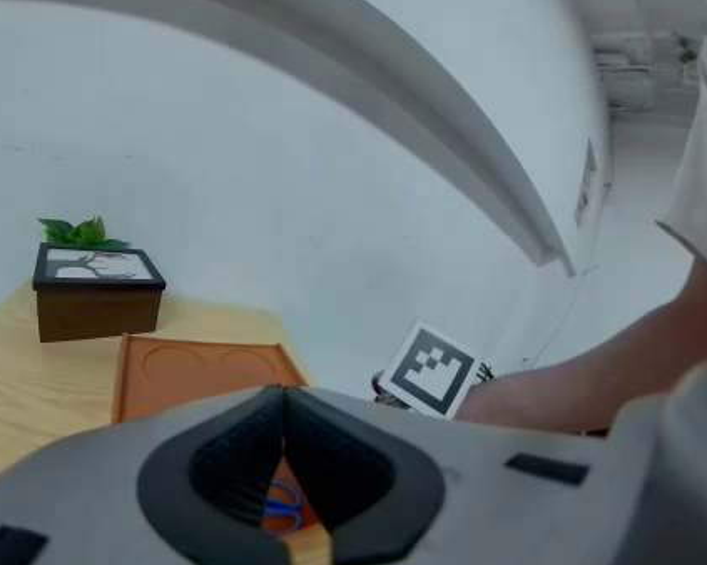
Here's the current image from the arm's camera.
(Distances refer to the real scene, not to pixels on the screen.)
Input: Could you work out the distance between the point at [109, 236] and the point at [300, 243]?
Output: 46.9 cm.
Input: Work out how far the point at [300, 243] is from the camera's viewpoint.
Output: 64.6 cm.
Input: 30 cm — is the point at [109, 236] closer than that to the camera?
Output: No.
